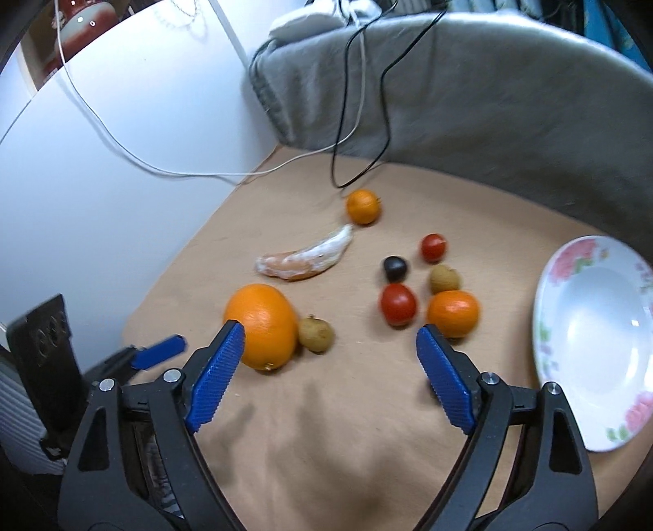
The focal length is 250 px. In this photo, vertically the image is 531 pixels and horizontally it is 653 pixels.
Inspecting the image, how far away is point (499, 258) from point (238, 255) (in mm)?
293

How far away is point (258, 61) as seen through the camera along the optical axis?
28.9 cm

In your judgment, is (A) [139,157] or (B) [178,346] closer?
(B) [178,346]

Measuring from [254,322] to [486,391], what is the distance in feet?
0.515

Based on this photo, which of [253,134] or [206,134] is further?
[253,134]

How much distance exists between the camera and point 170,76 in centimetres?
24.0

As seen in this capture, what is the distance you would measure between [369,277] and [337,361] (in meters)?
0.081

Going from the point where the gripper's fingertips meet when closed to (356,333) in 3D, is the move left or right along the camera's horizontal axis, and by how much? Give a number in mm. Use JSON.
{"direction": "right", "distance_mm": 24}

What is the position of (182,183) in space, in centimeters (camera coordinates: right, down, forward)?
(-22.6, -11.6, 33.4)

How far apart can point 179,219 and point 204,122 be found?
0.159m

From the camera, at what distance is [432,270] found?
0.194 metres

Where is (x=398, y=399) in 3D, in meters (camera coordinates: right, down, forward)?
(0.052, 0.103, 0.158)

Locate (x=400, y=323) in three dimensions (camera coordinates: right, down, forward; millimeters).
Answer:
(57, 51, 185)

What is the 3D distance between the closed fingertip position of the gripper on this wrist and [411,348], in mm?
88

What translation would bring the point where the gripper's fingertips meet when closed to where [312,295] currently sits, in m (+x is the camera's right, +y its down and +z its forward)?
(-0.015, -0.001, 0.111)

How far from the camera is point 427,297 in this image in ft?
0.654

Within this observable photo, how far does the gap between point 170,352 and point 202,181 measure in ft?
0.919

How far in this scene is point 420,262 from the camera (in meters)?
0.220

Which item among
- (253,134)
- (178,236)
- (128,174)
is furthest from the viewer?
(253,134)

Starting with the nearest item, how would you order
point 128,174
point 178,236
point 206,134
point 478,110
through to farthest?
point 478,110 < point 128,174 < point 206,134 < point 178,236

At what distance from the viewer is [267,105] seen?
355 millimetres

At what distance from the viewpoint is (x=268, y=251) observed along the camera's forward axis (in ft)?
0.964

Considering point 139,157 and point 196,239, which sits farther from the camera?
point 196,239

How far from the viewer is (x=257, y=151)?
41.4 centimetres

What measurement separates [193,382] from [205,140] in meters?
0.381

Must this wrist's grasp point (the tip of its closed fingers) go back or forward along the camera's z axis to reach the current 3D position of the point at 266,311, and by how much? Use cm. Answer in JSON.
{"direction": "forward", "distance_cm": 5.4}

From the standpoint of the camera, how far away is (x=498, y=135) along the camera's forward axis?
0.184 metres
